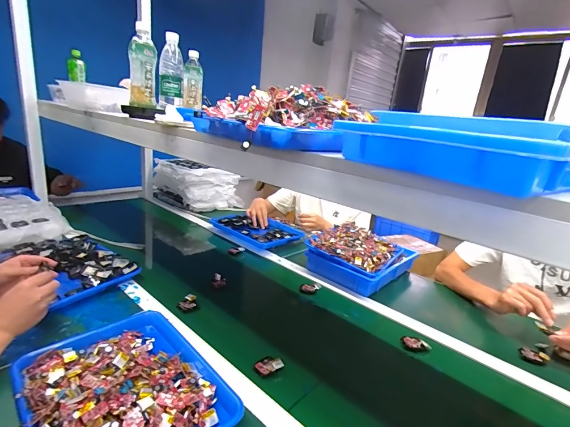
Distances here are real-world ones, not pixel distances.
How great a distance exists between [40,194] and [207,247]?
0.650 meters

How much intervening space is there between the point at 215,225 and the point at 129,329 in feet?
2.000

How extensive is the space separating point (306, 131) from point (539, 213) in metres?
0.248

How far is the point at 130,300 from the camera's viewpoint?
733mm

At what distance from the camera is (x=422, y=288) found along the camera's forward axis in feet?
3.267

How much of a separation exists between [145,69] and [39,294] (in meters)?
0.519

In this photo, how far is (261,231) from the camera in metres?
1.207

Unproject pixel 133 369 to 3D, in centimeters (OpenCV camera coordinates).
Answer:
(-24.4, 25.1, 50.9)

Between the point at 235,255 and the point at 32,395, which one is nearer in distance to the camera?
the point at 32,395

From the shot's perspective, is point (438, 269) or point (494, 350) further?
point (438, 269)

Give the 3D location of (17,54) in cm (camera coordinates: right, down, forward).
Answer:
(-79.5, -47.3, 94.2)

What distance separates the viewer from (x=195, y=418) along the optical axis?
459 millimetres

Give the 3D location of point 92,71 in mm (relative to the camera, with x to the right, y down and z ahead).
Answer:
(-772, -570, 1266)

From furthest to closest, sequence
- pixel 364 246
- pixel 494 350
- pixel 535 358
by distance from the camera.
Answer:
pixel 364 246, pixel 494 350, pixel 535 358

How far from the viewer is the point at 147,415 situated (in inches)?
17.27

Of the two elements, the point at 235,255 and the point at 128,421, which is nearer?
the point at 128,421

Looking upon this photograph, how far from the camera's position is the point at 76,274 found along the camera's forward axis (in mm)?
794

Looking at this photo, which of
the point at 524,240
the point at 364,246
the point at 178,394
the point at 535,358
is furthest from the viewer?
the point at 364,246

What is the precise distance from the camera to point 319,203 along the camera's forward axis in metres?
1.402

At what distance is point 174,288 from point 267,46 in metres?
1.935

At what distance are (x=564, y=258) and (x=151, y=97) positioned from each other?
0.819 metres

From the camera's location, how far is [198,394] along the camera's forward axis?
48.6cm

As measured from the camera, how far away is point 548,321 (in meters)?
0.715
